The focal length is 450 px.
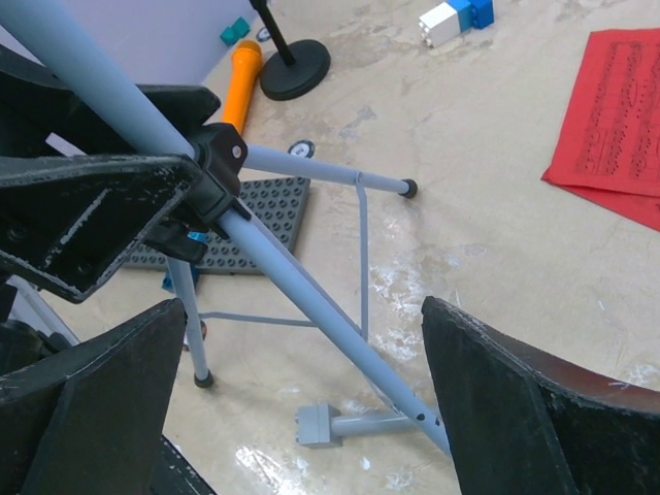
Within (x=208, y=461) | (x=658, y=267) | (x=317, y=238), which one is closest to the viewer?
(x=658, y=267)

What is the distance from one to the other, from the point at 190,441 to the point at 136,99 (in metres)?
0.389

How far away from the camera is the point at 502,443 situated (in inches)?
3.54

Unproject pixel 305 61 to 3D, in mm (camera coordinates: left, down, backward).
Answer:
(37, -277, -667)

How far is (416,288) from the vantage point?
17.48 inches

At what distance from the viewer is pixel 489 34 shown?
0.576m

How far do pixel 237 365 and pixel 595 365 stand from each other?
1.082ft

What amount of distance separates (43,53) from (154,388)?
12.0 centimetres

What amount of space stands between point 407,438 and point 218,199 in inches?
11.17

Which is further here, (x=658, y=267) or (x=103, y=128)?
(x=658, y=267)

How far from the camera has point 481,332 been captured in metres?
0.109

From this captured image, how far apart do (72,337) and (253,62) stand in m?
0.485

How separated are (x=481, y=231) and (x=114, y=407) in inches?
16.07

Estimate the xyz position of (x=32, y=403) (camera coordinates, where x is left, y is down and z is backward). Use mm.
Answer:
(47, 24, -66)

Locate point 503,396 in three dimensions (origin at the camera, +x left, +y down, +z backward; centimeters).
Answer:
(-3.5, 3.0, -9.1)

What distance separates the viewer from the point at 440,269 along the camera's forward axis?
0.445m

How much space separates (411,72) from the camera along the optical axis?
0.593 m

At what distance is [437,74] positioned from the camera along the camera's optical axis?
0.574 metres

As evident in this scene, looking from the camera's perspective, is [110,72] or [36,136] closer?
[110,72]

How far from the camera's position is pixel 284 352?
462mm

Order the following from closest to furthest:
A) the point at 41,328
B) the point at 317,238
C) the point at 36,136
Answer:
1. the point at 36,136
2. the point at 317,238
3. the point at 41,328

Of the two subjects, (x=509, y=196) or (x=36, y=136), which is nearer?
(x=36, y=136)

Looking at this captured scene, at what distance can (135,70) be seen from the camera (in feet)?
2.413
